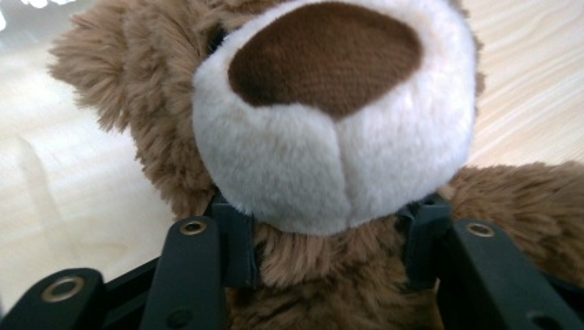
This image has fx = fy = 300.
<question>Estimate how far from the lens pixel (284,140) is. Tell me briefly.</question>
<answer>Close to 0.068 meters.</answer>
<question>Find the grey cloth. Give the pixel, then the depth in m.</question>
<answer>I can't spot any grey cloth.</answer>
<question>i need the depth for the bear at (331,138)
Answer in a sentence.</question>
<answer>I'd estimate 0.067 meters.</answer>
